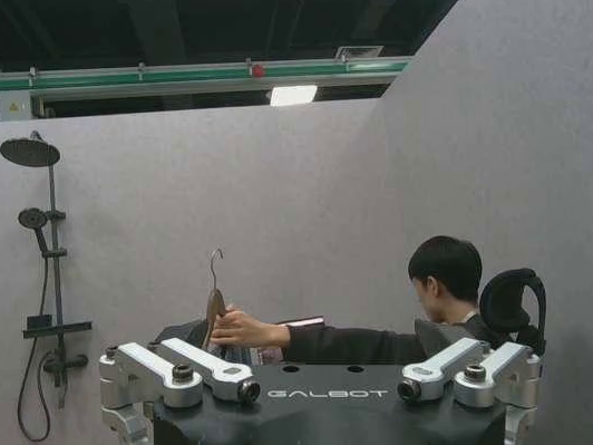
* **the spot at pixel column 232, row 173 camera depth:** 2.39 metres.
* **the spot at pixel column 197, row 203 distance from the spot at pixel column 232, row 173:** 0.25 metres.
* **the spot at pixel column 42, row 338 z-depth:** 2.07 metres.
